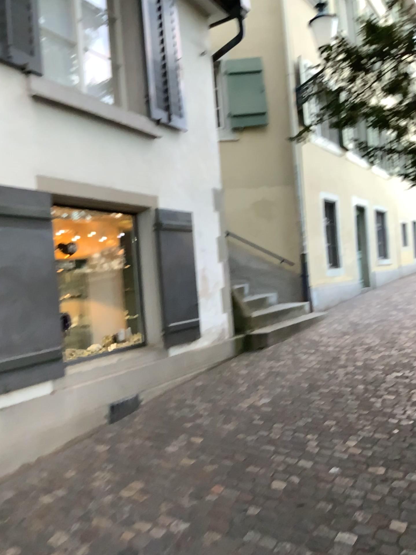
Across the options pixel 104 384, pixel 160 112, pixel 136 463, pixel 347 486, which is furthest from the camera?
pixel 160 112

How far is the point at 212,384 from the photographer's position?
4.89 m

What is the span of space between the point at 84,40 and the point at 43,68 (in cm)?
56

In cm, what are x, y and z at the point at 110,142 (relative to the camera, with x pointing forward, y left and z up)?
(434, 91, 126)

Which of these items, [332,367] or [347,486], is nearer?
[347,486]

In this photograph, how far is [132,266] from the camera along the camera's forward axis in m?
4.83

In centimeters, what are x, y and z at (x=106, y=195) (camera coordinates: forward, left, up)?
(426, 93, 75)

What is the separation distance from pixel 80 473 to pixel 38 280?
141 centimetres

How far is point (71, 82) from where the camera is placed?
432cm

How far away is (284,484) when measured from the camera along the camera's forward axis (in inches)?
111

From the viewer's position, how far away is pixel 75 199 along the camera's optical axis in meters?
4.05

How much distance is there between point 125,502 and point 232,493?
0.63 meters

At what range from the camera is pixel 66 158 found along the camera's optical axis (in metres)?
3.87

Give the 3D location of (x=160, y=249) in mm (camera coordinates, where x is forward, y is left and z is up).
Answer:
(4875, 497, 292)

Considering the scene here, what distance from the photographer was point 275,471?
296 centimetres

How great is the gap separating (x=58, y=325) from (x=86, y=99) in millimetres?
1959

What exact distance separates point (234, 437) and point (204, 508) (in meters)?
0.97

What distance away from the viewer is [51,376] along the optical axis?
3.53 meters

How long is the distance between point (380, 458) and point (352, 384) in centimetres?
141

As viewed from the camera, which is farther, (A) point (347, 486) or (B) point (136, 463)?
(B) point (136, 463)

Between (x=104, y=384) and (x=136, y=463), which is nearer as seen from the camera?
(x=136, y=463)

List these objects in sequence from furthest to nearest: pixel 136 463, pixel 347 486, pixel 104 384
pixel 104 384, pixel 136 463, pixel 347 486

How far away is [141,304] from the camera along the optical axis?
4.78m
